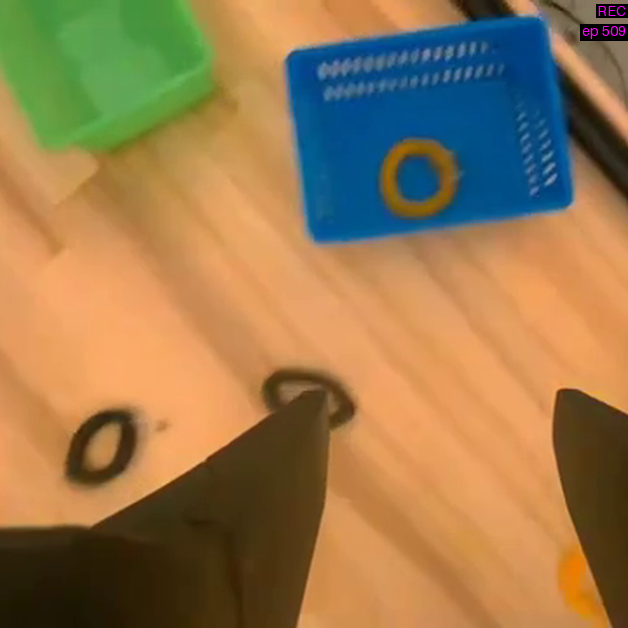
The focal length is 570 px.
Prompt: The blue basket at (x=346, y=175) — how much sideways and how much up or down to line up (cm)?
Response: left by 4.2cm and up by 1.2cm

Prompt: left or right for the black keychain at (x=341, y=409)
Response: left

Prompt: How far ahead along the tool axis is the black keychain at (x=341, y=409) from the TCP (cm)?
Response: 23.3cm

